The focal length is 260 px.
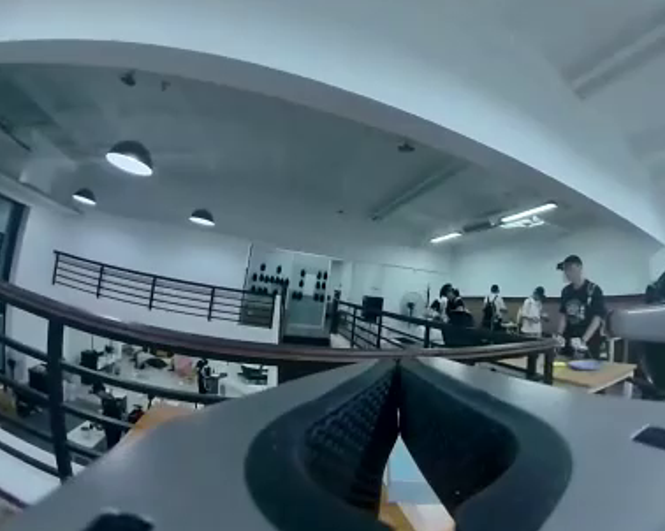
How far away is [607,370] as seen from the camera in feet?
4.232

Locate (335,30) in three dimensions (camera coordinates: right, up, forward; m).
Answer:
(-0.045, 1.229, 1.103)

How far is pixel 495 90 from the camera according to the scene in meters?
1.352

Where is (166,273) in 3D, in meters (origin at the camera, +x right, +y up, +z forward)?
(-3.746, -0.247, 5.796)

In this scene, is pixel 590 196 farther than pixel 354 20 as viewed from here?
Yes

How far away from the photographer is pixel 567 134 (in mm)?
1538

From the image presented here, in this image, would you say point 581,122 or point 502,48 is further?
point 581,122

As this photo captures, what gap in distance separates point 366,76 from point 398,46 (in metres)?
0.381

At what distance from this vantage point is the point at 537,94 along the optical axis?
149.0 cm

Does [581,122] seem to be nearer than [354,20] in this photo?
No

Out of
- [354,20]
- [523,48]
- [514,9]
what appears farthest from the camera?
[523,48]

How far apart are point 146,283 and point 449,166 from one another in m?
6.647

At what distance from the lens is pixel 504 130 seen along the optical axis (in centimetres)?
131.5

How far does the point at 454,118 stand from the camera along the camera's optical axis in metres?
1.221

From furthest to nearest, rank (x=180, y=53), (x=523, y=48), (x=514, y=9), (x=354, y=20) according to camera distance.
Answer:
(x=523, y=48) > (x=514, y=9) > (x=354, y=20) > (x=180, y=53)

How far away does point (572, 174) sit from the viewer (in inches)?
57.66

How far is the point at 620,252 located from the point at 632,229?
185.3 centimetres

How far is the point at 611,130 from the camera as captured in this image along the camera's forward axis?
1.784 m

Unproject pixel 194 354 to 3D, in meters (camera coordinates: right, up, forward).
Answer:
(-0.507, -0.327, 0.949)

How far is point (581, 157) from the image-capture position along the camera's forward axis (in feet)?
5.085

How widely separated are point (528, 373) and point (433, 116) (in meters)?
1.770

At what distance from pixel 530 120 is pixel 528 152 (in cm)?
34.5

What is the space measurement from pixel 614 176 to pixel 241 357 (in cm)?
351.2
